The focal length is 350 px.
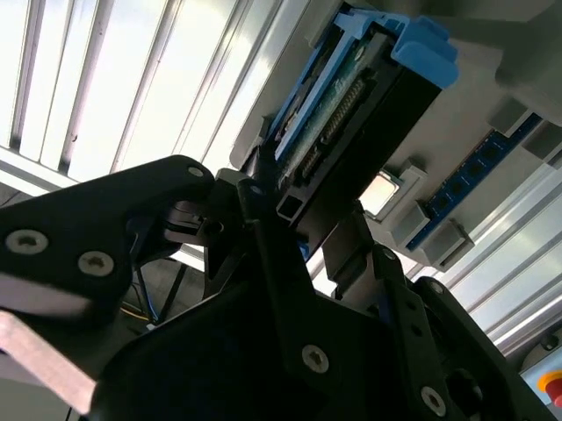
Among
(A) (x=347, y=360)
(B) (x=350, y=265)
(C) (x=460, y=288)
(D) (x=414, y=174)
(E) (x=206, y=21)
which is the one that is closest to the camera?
(A) (x=347, y=360)

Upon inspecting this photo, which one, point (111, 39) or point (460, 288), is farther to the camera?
point (460, 288)

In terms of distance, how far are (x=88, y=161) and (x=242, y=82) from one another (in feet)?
0.485

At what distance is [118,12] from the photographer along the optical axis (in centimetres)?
22.9

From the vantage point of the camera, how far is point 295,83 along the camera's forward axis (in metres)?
0.235

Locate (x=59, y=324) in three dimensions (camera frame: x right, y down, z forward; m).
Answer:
(-0.039, 0.020, 0.060)

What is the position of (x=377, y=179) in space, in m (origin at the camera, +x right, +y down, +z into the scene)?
(0.074, -0.022, 0.262)

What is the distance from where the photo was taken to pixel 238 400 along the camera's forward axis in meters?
0.060

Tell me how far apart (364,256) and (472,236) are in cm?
23.2

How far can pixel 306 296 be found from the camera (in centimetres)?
7.8

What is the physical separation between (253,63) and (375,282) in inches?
7.48

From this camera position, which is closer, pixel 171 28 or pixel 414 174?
pixel 171 28

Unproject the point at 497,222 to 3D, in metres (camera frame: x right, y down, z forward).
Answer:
(0.188, 0.012, 0.298)

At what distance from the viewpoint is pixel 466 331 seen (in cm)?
9.8

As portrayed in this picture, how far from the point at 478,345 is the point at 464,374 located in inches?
0.41

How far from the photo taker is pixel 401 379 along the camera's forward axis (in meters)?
0.070

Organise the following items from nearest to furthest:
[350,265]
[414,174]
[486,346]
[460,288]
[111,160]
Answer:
1. [486,346]
2. [350,265]
3. [414,174]
4. [111,160]
5. [460,288]

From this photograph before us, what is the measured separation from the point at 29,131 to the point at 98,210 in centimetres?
26.5

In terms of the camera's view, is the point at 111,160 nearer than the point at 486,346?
No

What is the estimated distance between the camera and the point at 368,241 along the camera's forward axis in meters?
0.125

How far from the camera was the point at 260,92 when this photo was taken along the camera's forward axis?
0.248 metres

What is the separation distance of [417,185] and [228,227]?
19.7cm

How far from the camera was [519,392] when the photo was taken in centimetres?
8.4
